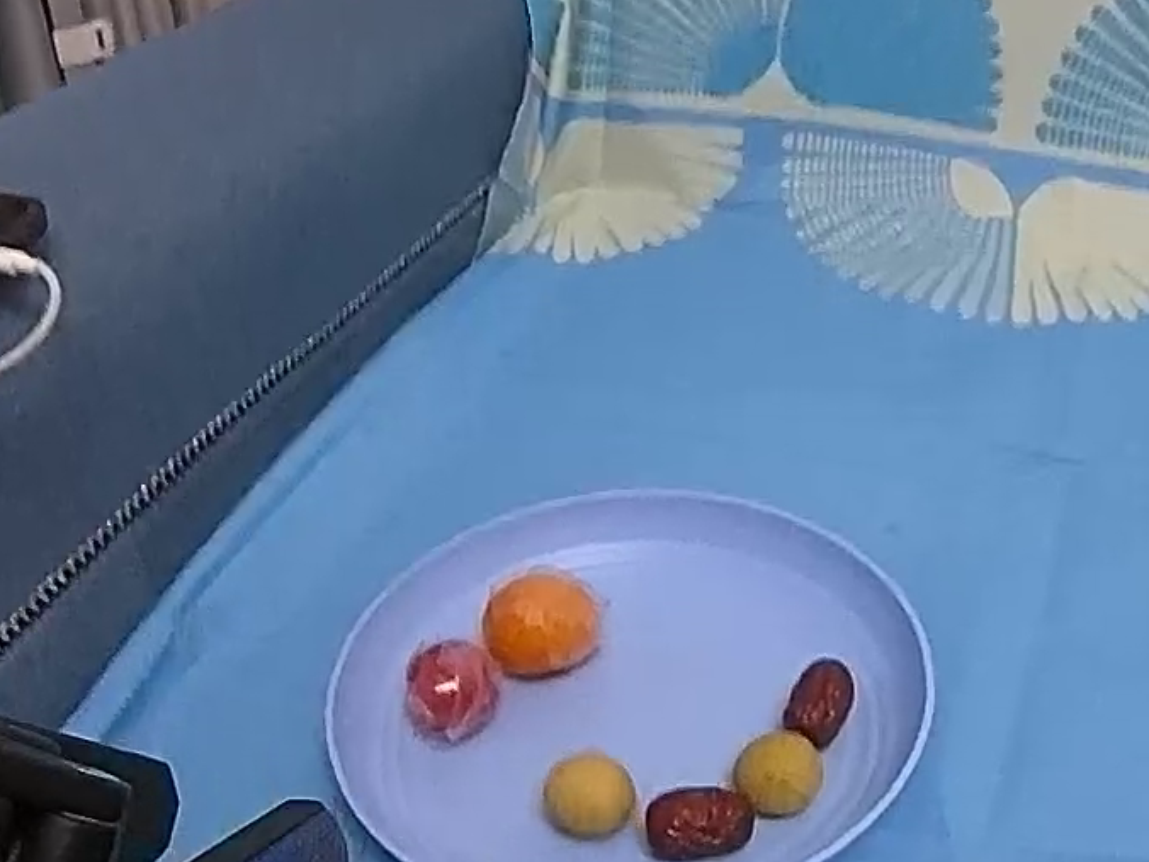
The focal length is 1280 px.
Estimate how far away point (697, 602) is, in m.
0.466
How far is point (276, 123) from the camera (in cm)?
55.5
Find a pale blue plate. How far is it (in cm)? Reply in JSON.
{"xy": [719, 597], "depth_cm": 46.8}
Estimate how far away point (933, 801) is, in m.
0.397
